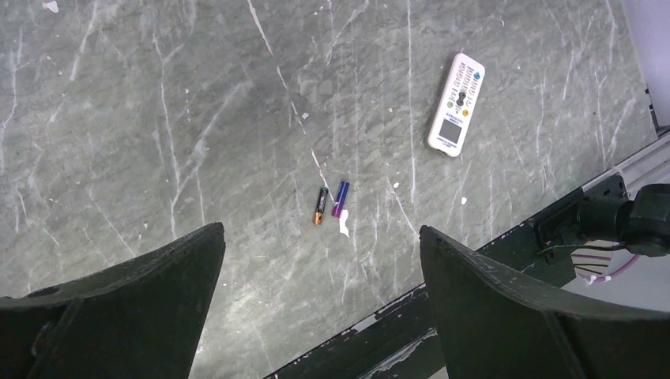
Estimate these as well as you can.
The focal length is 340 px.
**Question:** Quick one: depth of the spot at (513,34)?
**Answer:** 493 millimetres.

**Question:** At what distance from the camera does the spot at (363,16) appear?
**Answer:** 417 millimetres.

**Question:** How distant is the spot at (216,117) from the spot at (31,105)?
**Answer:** 163 millimetres.

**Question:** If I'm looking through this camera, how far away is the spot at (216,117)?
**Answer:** 365 millimetres.

